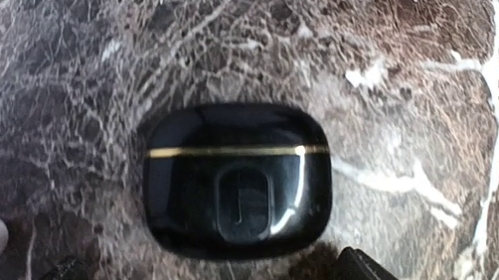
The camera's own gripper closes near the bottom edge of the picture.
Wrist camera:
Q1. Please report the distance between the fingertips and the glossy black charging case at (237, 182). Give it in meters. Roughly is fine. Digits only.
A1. 0.03

